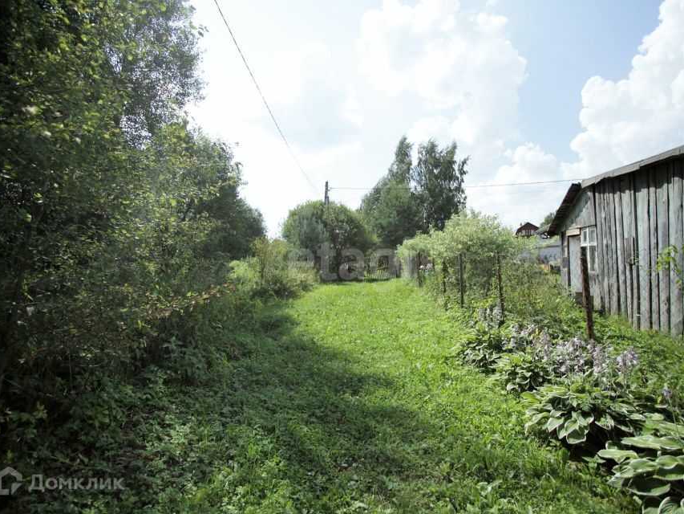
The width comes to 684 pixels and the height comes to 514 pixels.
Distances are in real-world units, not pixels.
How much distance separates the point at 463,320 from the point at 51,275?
6.52 meters

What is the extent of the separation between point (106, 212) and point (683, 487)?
171 inches

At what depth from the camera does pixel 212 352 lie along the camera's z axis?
4.91 metres

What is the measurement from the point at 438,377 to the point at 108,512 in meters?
3.79

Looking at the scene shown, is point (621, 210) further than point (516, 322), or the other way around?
point (621, 210)

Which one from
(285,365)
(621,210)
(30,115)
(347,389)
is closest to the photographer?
(30,115)

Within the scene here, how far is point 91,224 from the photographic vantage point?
103 inches

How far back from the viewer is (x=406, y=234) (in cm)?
3365

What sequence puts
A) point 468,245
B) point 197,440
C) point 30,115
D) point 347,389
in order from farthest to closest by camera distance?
point 468,245, point 347,389, point 197,440, point 30,115

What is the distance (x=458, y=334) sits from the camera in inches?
252

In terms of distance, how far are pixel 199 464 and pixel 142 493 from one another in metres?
0.45

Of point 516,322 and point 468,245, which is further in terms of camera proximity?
point 468,245

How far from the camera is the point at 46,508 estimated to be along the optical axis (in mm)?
2173

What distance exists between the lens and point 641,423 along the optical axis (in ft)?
9.03

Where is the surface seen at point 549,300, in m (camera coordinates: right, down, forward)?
(4.03, 0.85, 6.61)

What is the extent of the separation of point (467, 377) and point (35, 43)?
5377 millimetres

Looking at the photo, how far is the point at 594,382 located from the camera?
3259 millimetres

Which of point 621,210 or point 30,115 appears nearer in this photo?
point 30,115

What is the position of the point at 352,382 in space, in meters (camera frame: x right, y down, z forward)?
(0.15, 1.75, 4.82)

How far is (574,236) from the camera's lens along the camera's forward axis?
9.18 metres

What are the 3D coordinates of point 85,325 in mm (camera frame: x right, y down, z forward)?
(-1841, 495, 2544)

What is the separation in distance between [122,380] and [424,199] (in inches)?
1243

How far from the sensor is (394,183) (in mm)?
34373
